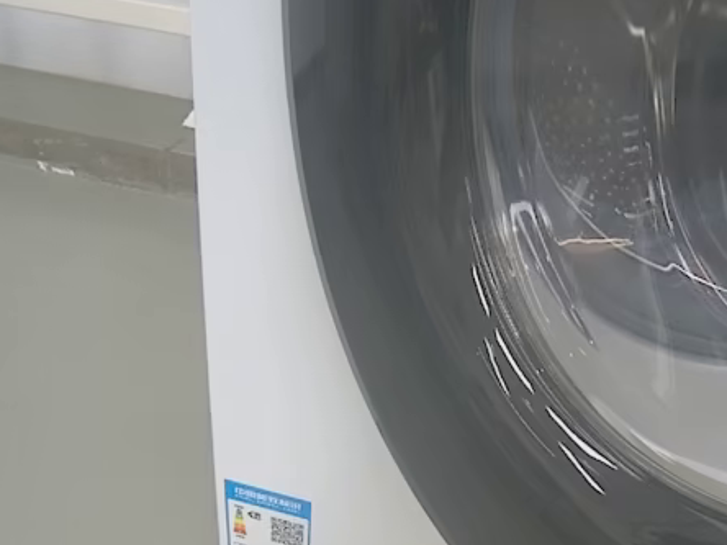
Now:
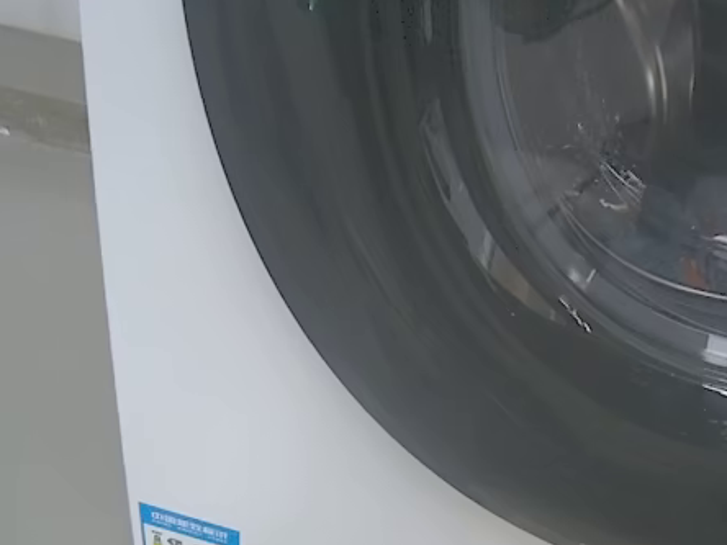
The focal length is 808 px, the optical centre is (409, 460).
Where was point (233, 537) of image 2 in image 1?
[305, 508]
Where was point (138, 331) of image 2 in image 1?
[226, 329]
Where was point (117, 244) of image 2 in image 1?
[211, 256]
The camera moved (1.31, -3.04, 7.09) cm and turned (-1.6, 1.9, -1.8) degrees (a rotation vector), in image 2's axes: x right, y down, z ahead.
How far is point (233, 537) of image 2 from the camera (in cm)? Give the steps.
Match in image 1: (305, 508)
Lens distortion: small
Without the rotation = (305, 508) rotated by (1.6, -1.9, 1.8) degrees = (277, 482)
Shift in y = 482 - 537 = -55 px
Pixels from centre = 482 - 460 = 22 px
Depth = (focal length * move down - pixels from centre * move ahead) / shift = (808 * (-3.04) - 22 * 7.09) / (-55) = (-2456.32 - 155.98) / (-55) = -2612.3 / (-55) = 47.5 cm
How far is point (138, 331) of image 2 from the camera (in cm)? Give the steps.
Match in image 1: (226, 329)
Lens distortion: small
Without the rotation = (226, 329) rotated by (1.6, -1.9, 1.8) degrees = (201, 298)
Shift in x = 201 - 138 = 63 px
Pixels from centre = 201 - 409 = -208 px
Depth = (focal length * move right - pixels from centre * move ahead) / shift = (808 * 1.31 - (-208) * 7.09) / 63 = (1058.48 - (-1474.72)) / 63 = 2533.2 / 63 = 40.2 cm
